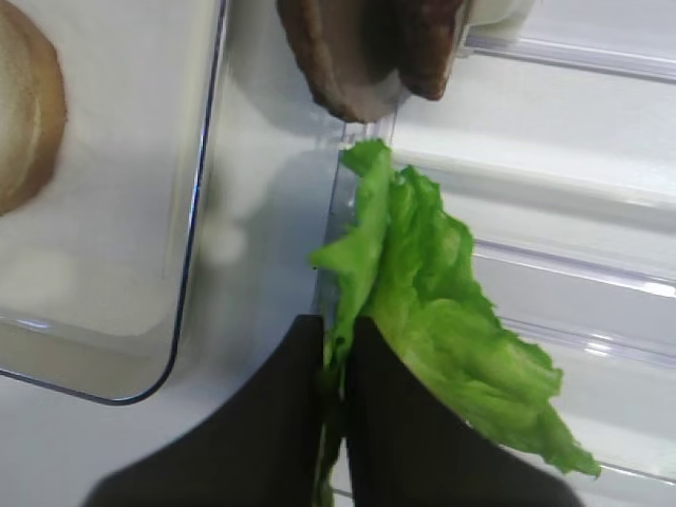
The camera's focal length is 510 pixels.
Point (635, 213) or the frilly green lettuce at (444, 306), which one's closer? Looks like the frilly green lettuce at (444, 306).
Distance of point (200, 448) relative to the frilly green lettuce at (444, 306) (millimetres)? 72mm or so.
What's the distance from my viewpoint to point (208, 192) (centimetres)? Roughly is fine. I'd estimate 22cm.
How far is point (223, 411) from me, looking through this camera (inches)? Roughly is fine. About 3in from the camera.
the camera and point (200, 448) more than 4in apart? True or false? false
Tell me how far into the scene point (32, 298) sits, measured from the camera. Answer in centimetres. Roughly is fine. 24cm or so.
